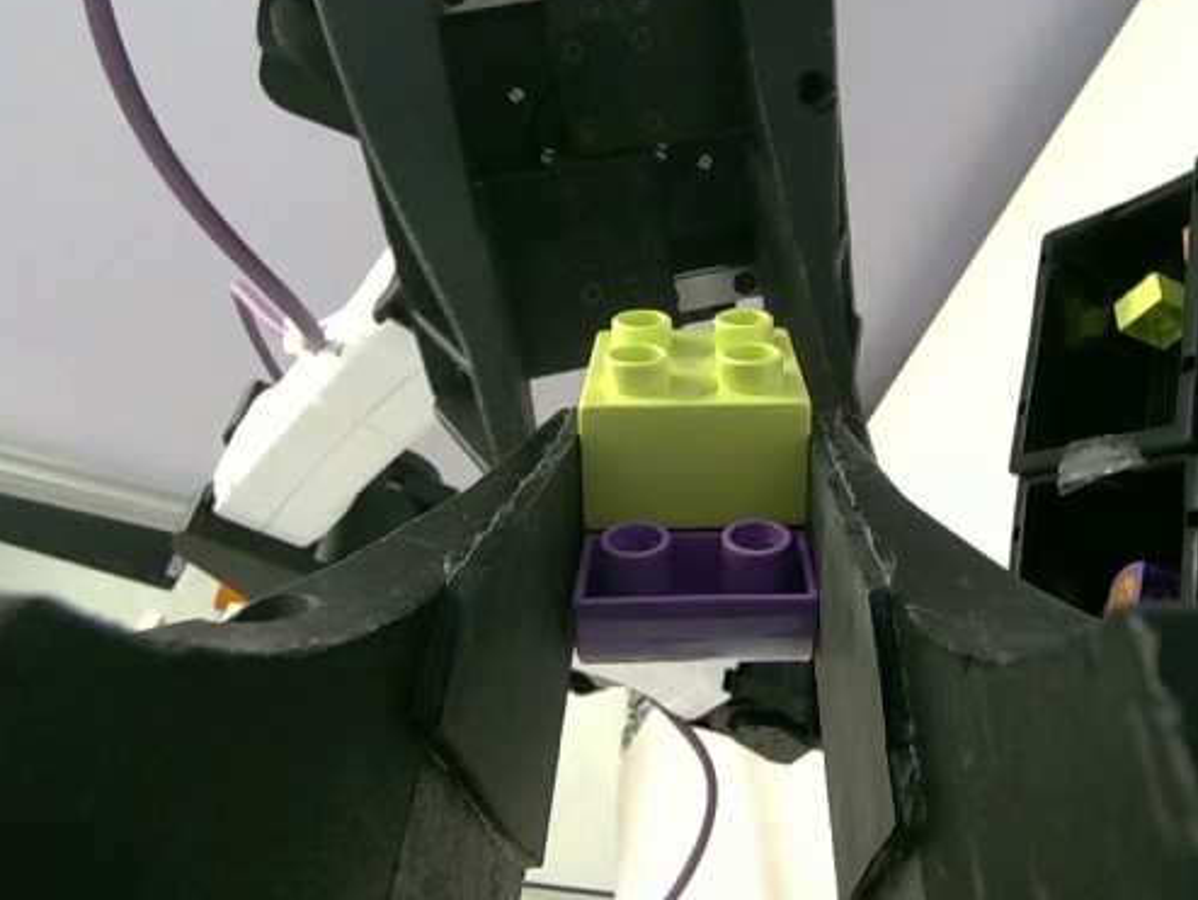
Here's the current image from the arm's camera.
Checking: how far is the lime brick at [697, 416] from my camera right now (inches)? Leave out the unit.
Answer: 5.2
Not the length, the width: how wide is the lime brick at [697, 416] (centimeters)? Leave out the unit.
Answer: 3.2
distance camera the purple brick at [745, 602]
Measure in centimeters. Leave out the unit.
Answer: 12.1
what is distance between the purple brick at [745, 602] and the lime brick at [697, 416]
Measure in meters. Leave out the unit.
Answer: 0.026
